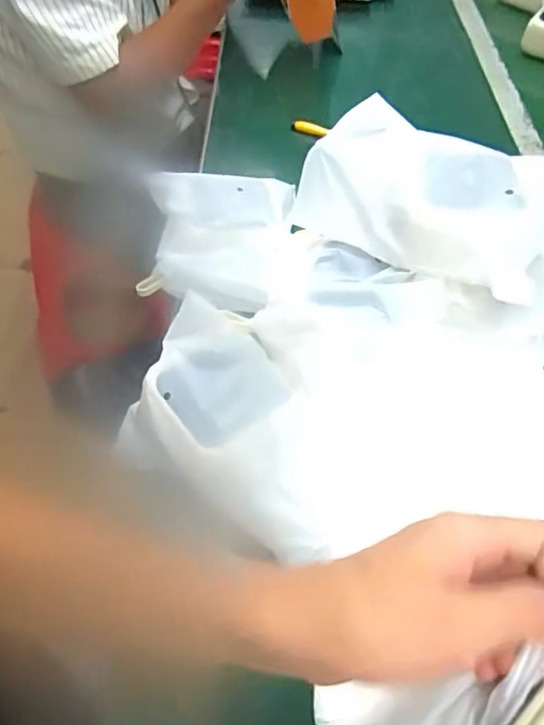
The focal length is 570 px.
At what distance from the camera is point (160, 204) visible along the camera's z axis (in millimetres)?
525

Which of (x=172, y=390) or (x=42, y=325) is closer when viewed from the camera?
(x=172, y=390)

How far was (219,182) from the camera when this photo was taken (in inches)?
21.32

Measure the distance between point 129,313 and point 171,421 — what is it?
2.979 ft

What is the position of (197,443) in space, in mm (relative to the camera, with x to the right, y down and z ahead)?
(-49, 54, 384)

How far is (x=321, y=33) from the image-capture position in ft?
2.63

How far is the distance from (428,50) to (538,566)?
2.682 ft

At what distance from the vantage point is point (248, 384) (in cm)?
39.7

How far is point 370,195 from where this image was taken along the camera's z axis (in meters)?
0.41

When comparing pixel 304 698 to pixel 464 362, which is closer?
pixel 304 698

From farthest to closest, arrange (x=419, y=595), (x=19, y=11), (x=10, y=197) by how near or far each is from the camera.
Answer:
(x=10, y=197) → (x=19, y=11) → (x=419, y=595)

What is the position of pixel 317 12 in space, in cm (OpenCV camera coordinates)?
(6.3, -48.9, 76.6)

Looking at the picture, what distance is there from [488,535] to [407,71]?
0.79 meters

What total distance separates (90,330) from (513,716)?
1.15 metres

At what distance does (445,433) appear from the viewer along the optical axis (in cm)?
41.6

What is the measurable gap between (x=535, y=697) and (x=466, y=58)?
84.1 centimetres

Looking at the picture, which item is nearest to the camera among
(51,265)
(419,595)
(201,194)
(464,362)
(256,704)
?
(419,595)

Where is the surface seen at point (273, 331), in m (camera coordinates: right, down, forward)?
(0.001, -0.023, 0.415)

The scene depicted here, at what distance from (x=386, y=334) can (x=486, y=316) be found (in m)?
0.10

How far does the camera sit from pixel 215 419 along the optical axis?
0.38 metres

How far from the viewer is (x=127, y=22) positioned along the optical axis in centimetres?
69.9

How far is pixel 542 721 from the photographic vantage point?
24.9 cm

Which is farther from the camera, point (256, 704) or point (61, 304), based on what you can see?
point (61, 304)
